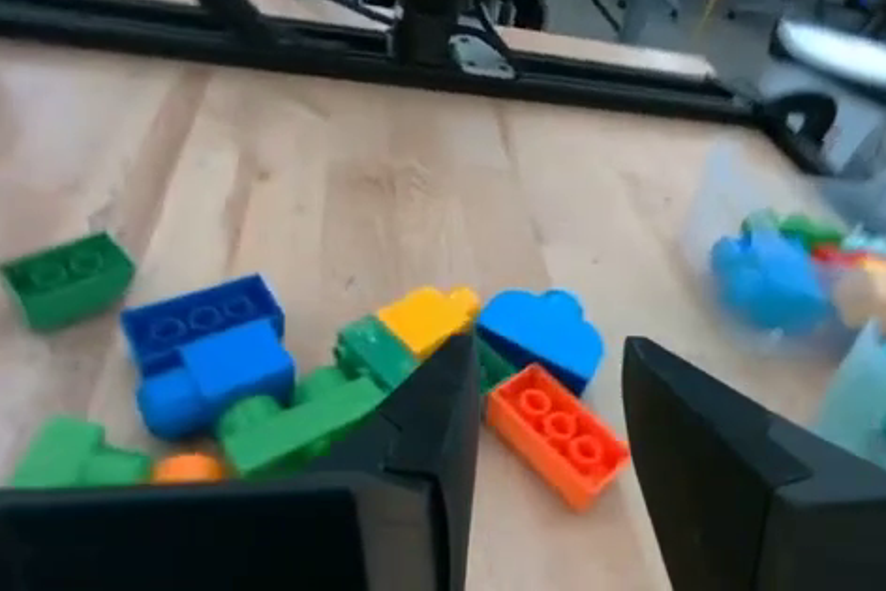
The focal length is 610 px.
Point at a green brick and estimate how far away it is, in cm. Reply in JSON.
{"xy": [68, 280], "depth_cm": 27.9}
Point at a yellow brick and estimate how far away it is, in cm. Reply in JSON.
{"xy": [430, 316], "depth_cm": 29.6}
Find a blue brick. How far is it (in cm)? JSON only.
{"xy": [164, 325], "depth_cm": 26.8}
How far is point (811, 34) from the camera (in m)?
1.947
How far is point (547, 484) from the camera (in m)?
0.275
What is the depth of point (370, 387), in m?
0.258
